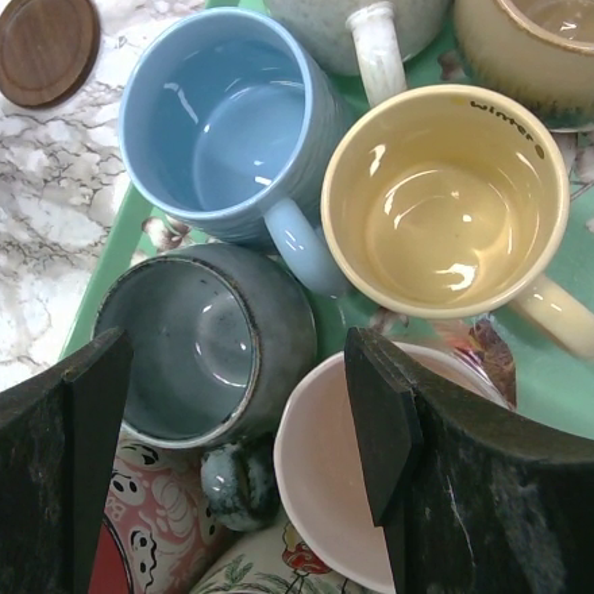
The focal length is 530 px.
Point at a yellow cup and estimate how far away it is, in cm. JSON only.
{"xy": [446, 199], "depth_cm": 26.4}
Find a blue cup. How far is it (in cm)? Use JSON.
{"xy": [234, 124], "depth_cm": 30.1}
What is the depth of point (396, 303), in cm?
18.3
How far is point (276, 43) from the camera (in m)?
0.228
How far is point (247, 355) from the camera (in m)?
0.291
